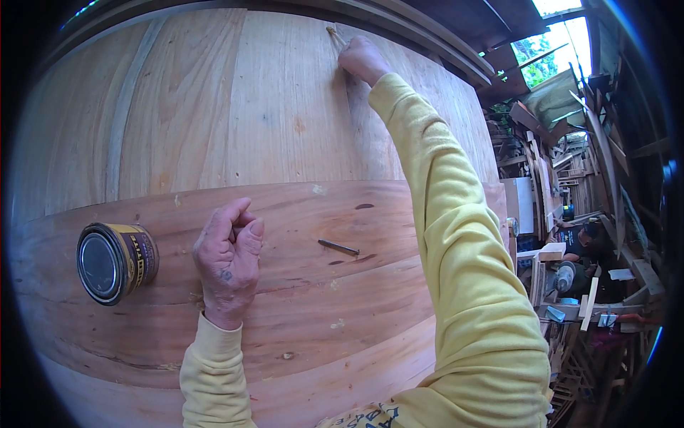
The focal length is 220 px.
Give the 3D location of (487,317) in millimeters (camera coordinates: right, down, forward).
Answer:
(120, 86, 139)

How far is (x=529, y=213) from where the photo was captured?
66.70 inches

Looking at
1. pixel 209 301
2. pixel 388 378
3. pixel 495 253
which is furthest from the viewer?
pixel 388 378

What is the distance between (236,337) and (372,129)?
1.345 feet

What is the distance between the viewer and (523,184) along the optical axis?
5.567 feet

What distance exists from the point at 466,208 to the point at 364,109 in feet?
0.927

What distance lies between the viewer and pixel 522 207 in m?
1.755

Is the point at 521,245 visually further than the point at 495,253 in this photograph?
Yes

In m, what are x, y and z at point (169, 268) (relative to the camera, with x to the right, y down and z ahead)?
(-0.238, 0.074, 0.223)

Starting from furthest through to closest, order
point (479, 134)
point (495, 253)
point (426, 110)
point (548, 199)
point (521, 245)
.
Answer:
1. point (521, 245)
2. point (548, 199)
3. point (479, 134)
4. point (426, 110)
5. point (495, 253)

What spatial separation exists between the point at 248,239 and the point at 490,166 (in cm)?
76.5

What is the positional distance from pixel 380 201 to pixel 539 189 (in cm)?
212.6

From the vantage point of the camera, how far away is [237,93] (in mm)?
284

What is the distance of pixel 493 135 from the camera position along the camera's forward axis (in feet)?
6.215

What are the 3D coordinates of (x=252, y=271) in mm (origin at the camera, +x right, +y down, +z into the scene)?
(-96, 59, 212)

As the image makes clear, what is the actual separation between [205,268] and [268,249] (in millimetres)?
113

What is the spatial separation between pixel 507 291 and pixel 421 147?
7.83 inches

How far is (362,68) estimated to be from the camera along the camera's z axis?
300mm

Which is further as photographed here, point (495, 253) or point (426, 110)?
point (426, 110)

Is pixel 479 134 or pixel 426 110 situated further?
pixel 479 134

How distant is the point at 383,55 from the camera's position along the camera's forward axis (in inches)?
17.50

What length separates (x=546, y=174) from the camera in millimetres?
1462

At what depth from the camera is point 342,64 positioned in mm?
328
